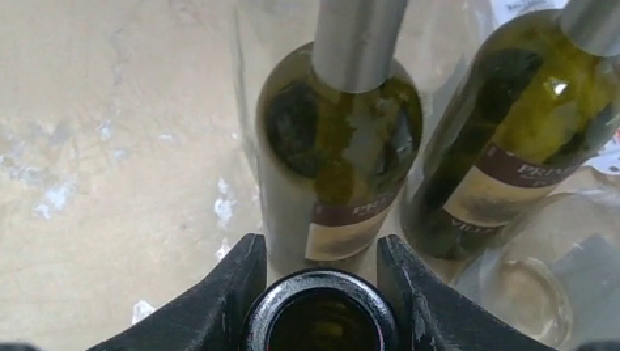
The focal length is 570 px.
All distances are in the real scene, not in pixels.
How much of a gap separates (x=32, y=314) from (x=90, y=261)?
0.165 ft

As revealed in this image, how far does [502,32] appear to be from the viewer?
262 mm

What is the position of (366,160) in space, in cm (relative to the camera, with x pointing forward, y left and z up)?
(23.2, -2.3, 0.6)

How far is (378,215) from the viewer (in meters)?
0.275

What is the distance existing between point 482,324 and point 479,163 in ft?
0.671

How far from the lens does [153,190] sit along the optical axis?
424mm

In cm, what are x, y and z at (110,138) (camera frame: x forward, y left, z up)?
(44.0, 15.2, 2.8)

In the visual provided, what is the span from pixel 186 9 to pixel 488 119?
322 millimetres

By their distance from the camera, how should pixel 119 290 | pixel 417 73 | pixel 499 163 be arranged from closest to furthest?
pixel 499 163 < pixel 417 73 < pixel 119 290

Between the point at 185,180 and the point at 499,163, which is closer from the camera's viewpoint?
the point at 499,163

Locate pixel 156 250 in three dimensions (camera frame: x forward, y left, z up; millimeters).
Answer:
(406, 109, -54)

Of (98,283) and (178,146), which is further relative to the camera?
(178,146)

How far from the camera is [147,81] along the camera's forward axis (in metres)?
0.462

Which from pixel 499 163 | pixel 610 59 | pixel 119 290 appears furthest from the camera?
pixel 119 290

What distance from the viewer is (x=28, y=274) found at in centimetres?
39.5

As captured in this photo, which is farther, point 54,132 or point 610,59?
point 54,132

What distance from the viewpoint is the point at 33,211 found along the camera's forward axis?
0.413 metres

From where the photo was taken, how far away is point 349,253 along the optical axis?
1.016 ft

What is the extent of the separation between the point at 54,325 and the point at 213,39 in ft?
0.831

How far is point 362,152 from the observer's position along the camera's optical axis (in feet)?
0.754

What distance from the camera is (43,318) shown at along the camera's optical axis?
1.256 ft

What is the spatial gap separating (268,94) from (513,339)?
0.582ft

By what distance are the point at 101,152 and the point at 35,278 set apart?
0.334 ft
